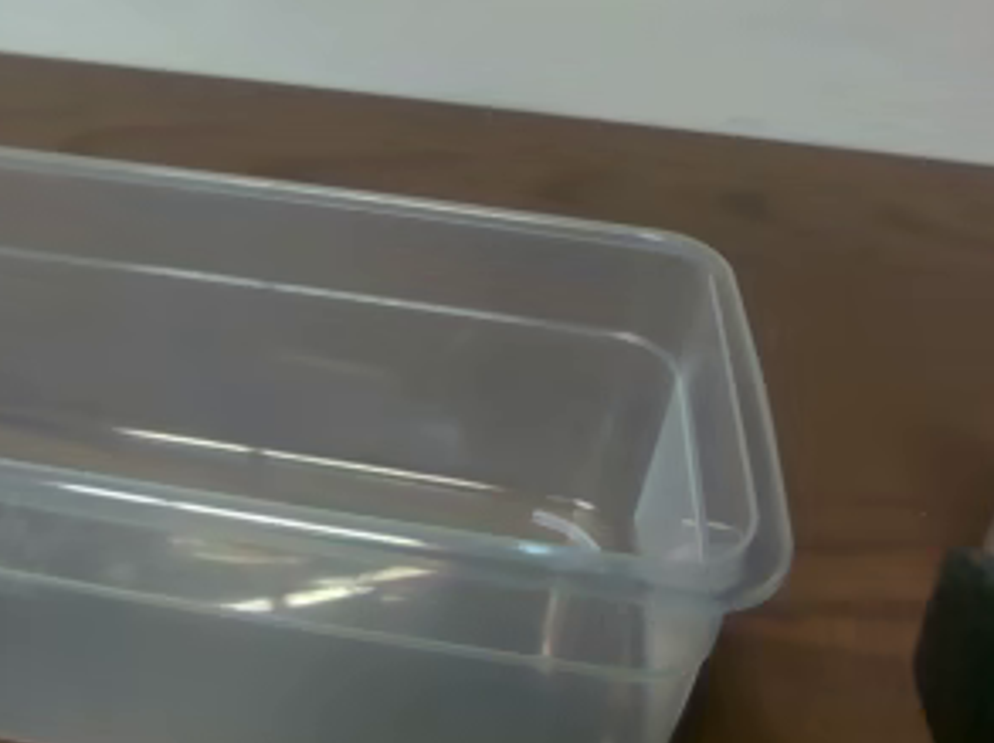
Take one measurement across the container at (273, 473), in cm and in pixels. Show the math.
Actual size: about 15.4 cm
Opposite edges: (19, 738), (94, 159)
Size in the image = sqrt((94 - 19)^2 + (738 - 159)^2) = 584 px
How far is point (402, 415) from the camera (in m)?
0.341
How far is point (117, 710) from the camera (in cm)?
24.8
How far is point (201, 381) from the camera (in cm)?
34.8
